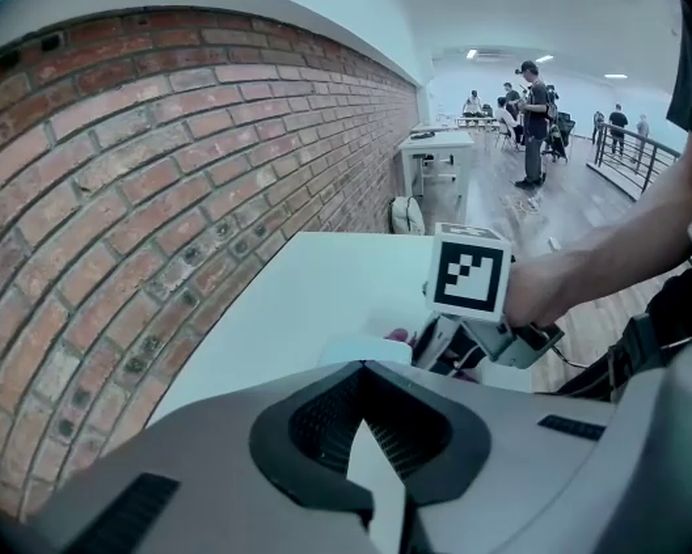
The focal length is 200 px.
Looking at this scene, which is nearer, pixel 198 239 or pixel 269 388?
pixel 269 388

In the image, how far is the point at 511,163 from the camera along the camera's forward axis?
2.826m

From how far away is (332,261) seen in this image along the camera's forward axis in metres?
0.499

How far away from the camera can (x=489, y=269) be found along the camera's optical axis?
0.431 ft

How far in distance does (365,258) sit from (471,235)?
13.39 inches

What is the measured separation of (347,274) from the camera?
45.5 centimetres

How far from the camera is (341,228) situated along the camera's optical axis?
0.914m

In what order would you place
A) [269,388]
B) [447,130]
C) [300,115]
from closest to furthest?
[269,388], [300,115], [447,130]

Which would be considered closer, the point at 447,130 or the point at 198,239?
the point at 198,239

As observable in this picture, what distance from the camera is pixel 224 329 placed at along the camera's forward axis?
416mm

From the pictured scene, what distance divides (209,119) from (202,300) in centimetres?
41.3

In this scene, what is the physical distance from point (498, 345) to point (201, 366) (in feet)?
1.653

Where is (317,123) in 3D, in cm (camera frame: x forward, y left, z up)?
(65.9, 11.9, 60.3)

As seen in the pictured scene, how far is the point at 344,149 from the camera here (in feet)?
2.803

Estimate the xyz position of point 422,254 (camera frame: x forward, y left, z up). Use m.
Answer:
(0.435, -0.176, 0.051)

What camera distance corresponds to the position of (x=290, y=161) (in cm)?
57.8

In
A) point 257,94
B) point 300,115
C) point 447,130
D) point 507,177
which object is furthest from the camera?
point 507,177

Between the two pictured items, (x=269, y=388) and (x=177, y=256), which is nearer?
(x=269, y=388)

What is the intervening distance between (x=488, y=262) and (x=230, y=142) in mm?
570

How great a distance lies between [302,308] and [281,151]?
1.586ft

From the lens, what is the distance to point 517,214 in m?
1.785

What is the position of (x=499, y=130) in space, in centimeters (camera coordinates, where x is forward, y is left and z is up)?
(293.7, -329.2, 317.2)

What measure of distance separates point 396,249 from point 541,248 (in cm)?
194.3
